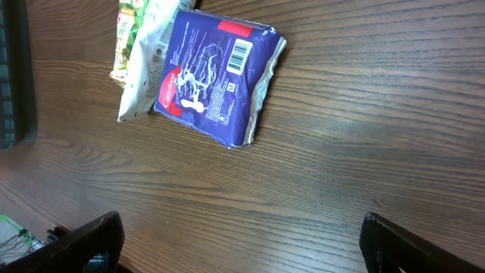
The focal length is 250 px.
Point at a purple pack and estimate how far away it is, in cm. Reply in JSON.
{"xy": [224, 48], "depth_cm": 24.8}
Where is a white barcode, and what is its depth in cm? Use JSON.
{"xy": [243, 45], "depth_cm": 24.1}
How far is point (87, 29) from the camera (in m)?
0.443
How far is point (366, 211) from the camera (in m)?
0.253
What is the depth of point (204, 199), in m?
0.349
